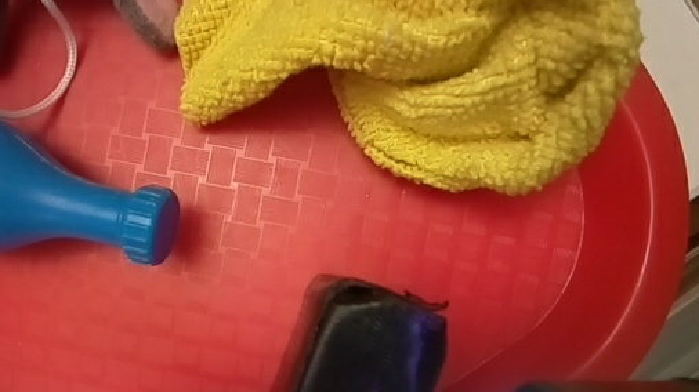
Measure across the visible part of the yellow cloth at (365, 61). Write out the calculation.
Real size ≈ 9.6 cm
Endpoints: (183, 61), (637, 61)
Size in pixels = 637 − 183 = 454 px
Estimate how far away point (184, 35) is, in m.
0.110
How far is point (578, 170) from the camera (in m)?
0.115
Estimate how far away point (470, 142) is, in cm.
9.8
